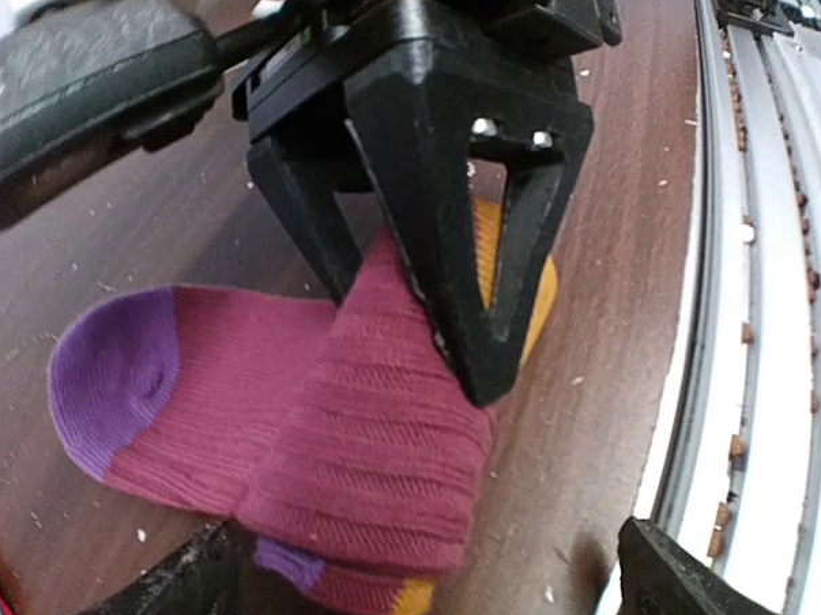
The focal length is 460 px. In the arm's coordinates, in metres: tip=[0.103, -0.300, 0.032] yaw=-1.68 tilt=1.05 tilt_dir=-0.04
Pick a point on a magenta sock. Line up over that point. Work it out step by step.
Magenta sock: pixel (319, 427)
Spot straight below the gripper: (429, 550)
Offset right in the image ≈ -0.021 m
Offset up in the image ≈ 0.022 m
Image right, in the arm's axes = (cos(yaw), sin(yaw)) = (cos(-1.68), sin(-1.68)) = (-0.109, -0.994)
Image up, in the arm's axes = (-sin(yaw), cos(yaw)) = (0.994, -0.109)
Move = offset right × image right + offset up × image up = -0.021 × (-0.109, -0.994) + 0.022 × (0.994, -0.109) = (0.024, 0.018) m
Goal = tip + move = (0.103, -0.300) + (0.024, 0.018) = (0.127, -0.282) m
Length of the move = √(0.024² + 0.018²) = 0.030 m
Already lined up (within 0.02 m)? 0.030 ≥ 0.02, so no
